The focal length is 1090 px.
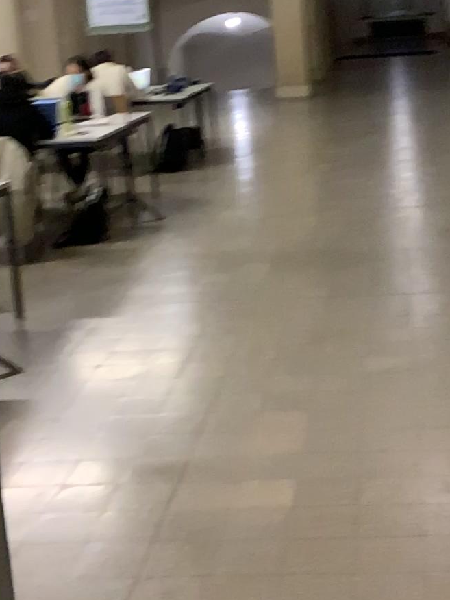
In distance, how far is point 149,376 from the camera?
4734 mm

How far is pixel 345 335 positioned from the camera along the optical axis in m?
4.99

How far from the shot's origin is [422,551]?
10.3 ft

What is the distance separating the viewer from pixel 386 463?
3706mm

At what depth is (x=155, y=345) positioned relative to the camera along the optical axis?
5087mm

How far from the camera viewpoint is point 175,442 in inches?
159

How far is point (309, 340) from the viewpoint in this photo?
497 cm
